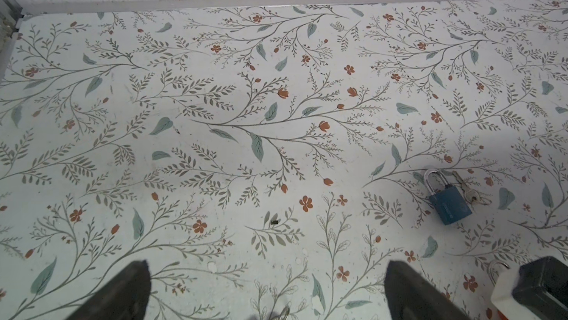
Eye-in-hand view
Coming at the blue padlock from the side opposite the gripper: is that from the right or left in the image?
Answer:
right
Which direction, left or right, would you tug the blue padlock to get it farther from the middle of the image?
Answer:
right
